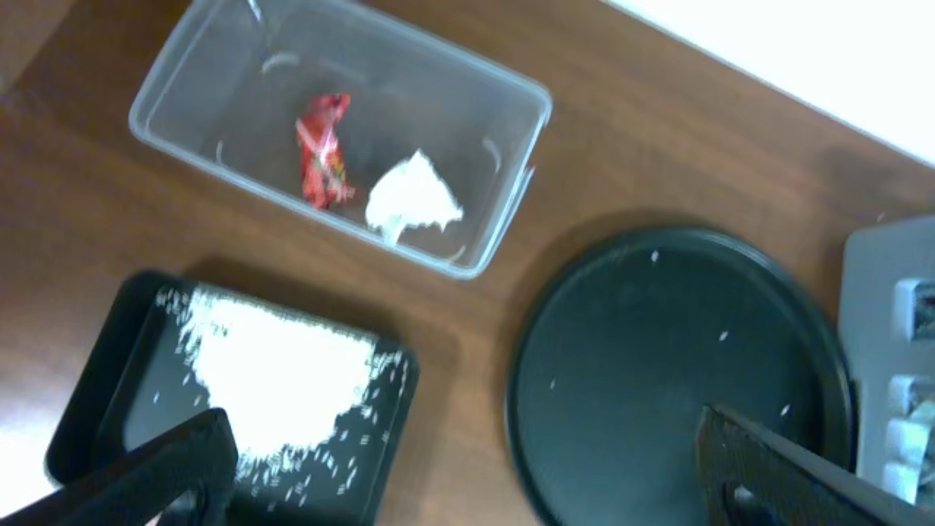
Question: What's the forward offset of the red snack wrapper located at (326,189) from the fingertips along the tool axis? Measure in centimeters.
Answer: approximately 37.0 cm

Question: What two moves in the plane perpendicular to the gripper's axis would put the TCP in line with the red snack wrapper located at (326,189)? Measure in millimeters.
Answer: 137 mm left, 64 mm down

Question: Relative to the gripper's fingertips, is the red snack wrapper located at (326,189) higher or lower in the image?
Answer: higher

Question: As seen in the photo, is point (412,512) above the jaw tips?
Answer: no

